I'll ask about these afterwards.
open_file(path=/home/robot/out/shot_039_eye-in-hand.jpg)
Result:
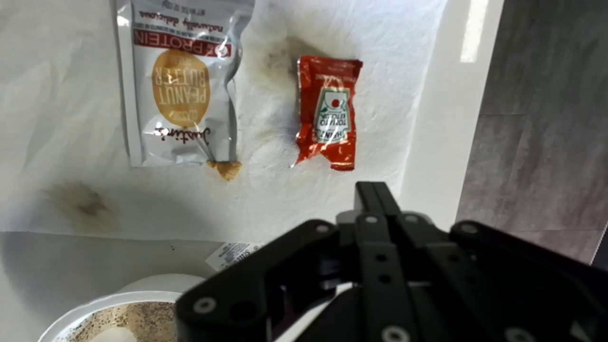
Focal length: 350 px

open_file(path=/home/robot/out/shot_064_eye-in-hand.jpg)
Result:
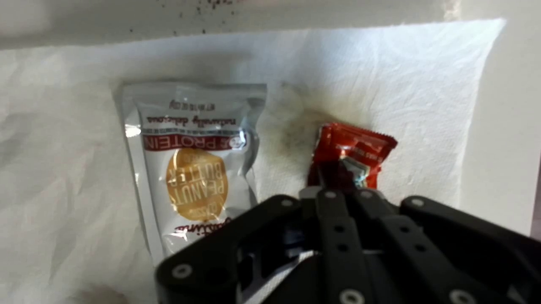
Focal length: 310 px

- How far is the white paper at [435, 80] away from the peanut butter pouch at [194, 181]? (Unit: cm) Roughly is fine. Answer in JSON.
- {"result_cm": 13}
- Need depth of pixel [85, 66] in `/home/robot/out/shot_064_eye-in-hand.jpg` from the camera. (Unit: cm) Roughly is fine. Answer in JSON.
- {"result_cm": 15}
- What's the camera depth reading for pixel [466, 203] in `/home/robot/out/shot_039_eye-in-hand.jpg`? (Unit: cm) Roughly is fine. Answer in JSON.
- {"result_cm": 126}
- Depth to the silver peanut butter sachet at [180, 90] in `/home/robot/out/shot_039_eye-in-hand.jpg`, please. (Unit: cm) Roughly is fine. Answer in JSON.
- {"result_cm": 20}
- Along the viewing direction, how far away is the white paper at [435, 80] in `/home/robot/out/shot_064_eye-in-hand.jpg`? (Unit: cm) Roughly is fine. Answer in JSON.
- {"result_cm": 15}
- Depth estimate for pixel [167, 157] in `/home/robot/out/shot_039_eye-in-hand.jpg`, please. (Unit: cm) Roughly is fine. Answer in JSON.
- {"result_cm": 21}
